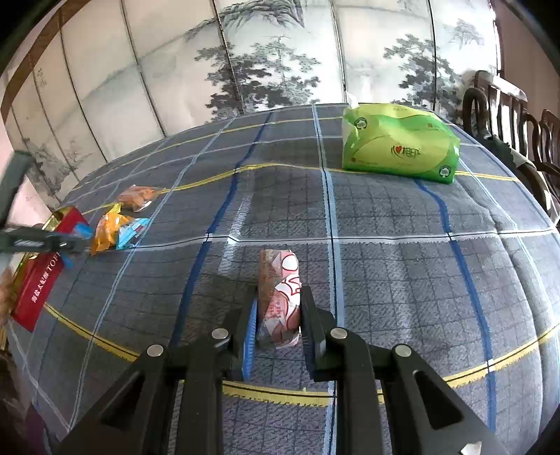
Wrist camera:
### Sweeping the green tissue pack farther from the pink-and-white packet @ (x=280, y=298): fingers go on which side of the green tissue pack, left or right, in the camera view?
Left.

### In a horizontally flipped copy of this image, which side of the pink-and-white packet @ (x=280, y=298) would the green tissue pack be on, left or right?
Left.

### Is it correct to say that the pink-and-white packet @ (x=280, y=298) sits nearer to the camera than the green tissue pack?
Yes.

### If the gripper traveled in a straight line from the camera to each object, which trip would be longer, the green tissue pack or the pink-and-white packet @ (x=280, y=298)?
The green tissue pack.

